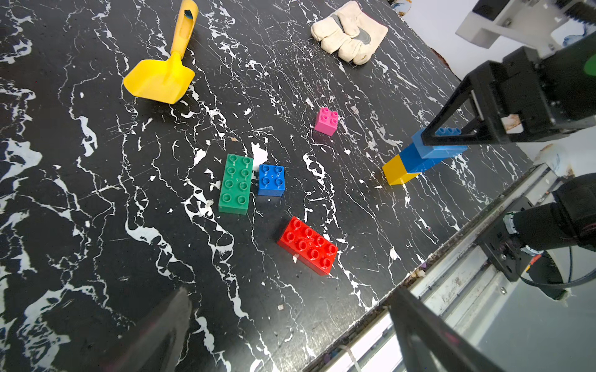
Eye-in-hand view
Q1. If the gripper were to line up with the long red brick at pixel column 308, row 245, would it shift left or right?
[a] right [b] left
A1. [a]

Q2. side-to-side offset of the small dark blue brick at pixel column 271, row 179 from fingertips
[a] left by 2.4 centimeters [b] right by 2.4 centimeters
A2. [a]

Q3. What do the fingertips have to move, sideways, up/down and forward/back, to reach the small pink brick at pixel column 327, row 121?
[a] right by 5.6 centimeters, down by 2.2 centimeters, forward by 26.7 centimeters [b] left by 5.6 centimeters, up by 2.2 centimeters, forward by 26.7 centimeters [c] left by 5.6 centimeters, down by 2.2 centimeters, forward by 26.7 centimeters [d] right by 5.6 centimeters, up by 2.2 centimeters, forward by 26.7 centimeters
A3. [d]

Q4. How far are the fingers' ends from the long green brick at pixel column 235, row 183?
[a] 16.2 centimeters [b] 31.6 centimeters
A4. [a]

Q5. How far forward must the end effector still travel before its fingertips come level with the small dark blue brick at pixel column 271, row 179?
[a] 4.6 centimeters [b] 7.1 centimeters [c] 10.7 centimeters [d] 16.3 centimeters
A5. [d]

Q6. Forward gap along the tool axis between gripper tips and the long red brick at pixel column 308, row 245?
[a] 11.4 centimeters [b] 7.9 centimeters
A6. [a]

